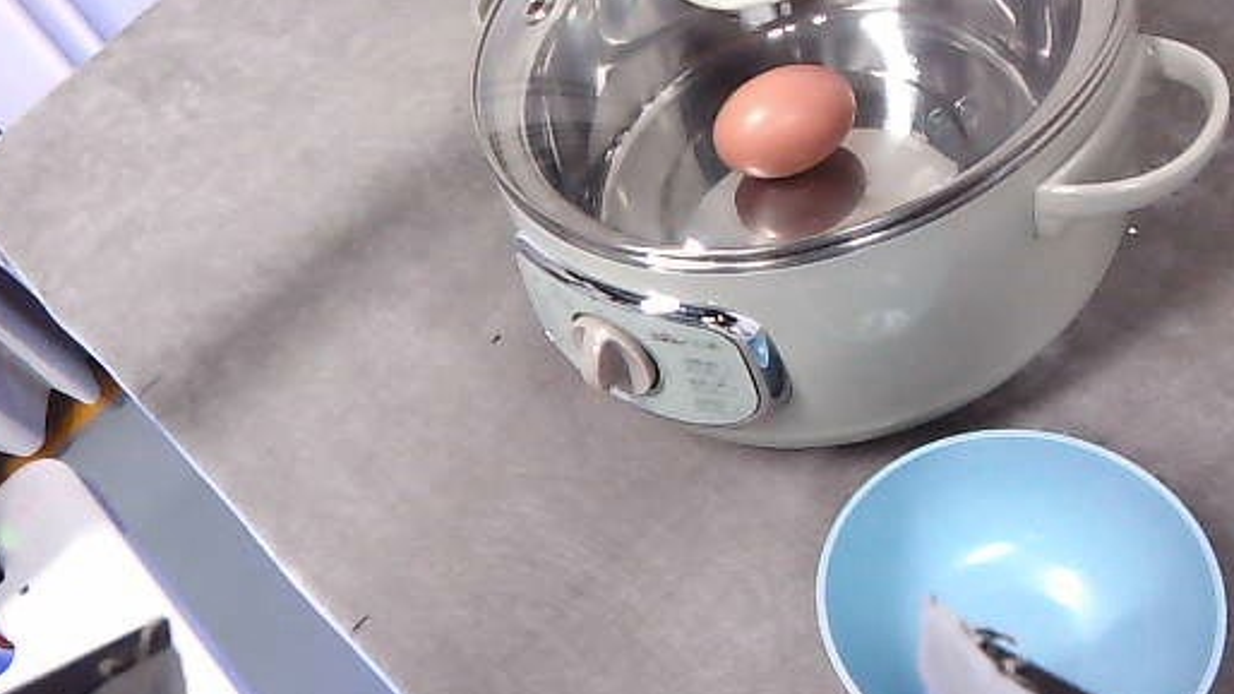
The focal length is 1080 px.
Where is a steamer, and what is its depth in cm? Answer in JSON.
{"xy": [834, 347], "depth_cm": 36.6}
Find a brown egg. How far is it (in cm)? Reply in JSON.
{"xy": [783, 118], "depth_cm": 42.4}
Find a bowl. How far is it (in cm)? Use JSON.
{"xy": [1023, 589], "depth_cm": 38.4}
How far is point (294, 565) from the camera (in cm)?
51.2
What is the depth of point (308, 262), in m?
0.621
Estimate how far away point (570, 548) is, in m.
0.468
